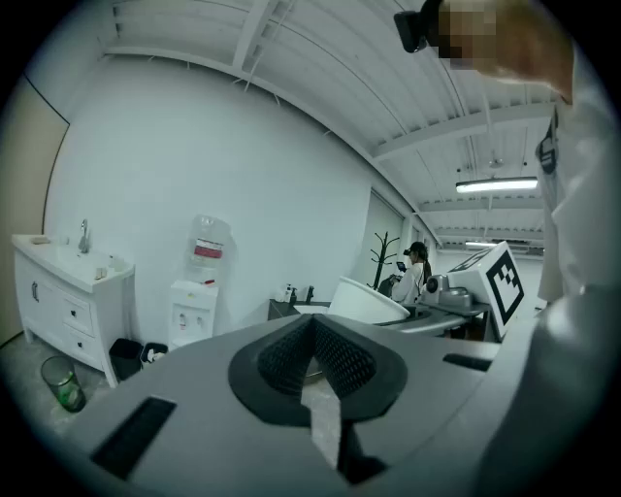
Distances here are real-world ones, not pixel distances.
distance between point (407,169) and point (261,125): 217.9 centimetres
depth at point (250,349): 6.1 centimetres
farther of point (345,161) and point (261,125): point (345,161)
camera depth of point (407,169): 194.6 centimetres
